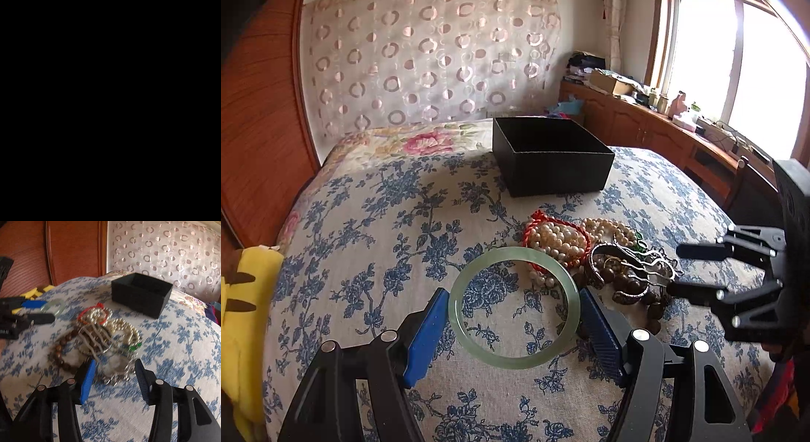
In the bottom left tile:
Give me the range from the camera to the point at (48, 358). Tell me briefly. Around 152mm.
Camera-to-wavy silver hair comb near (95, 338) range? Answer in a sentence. That's 170mm.
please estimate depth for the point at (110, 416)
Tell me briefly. Somewhere near 95mm.
